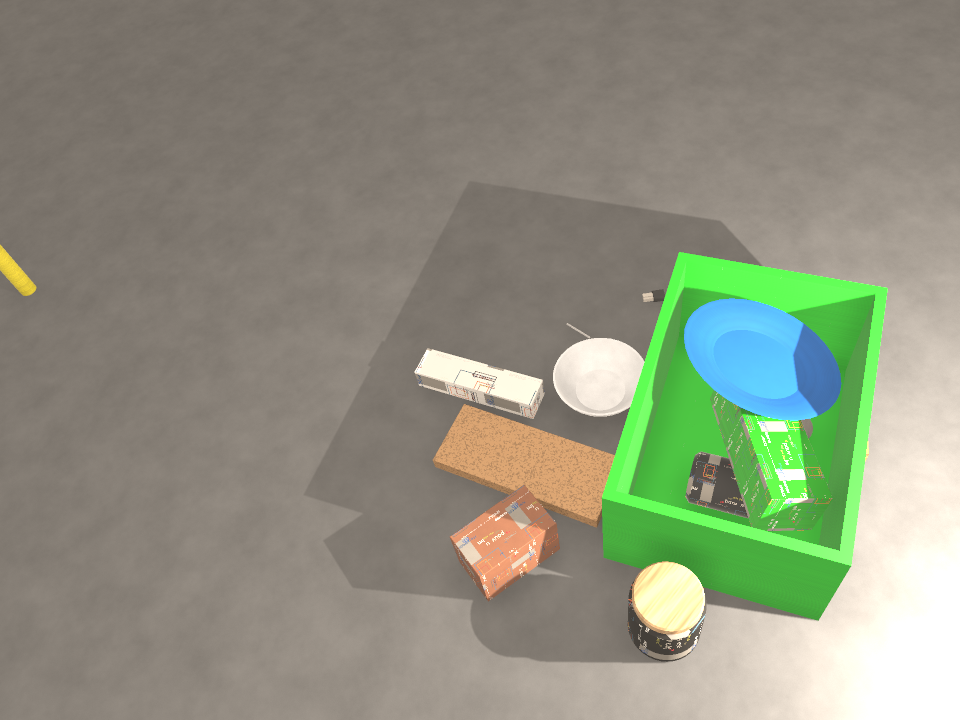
**If I drew a straight line from the plate at pixel 762,359 to the jar at pixel 666,611, how long would it be? Reply in plain English.**
They're about 0.346 m apart.

**In terms of distance to the camera, which is greater: the plate at pixel 762,359 or point 679,350? Reply in plain English.**
Point 679,350 is the more distant one.

**distance from camera to the jar at pixel 666,611? Reply in plain English.**
It's 0.895 m away.

**Depth reading at the box at pixel 506,542? Reply in plain English.**
Depth: 0.995 m.

**Straight-line distance, point 451,564 to the box at pixel 506,542? Reply in plain English.**
Approximately 0.115 m.

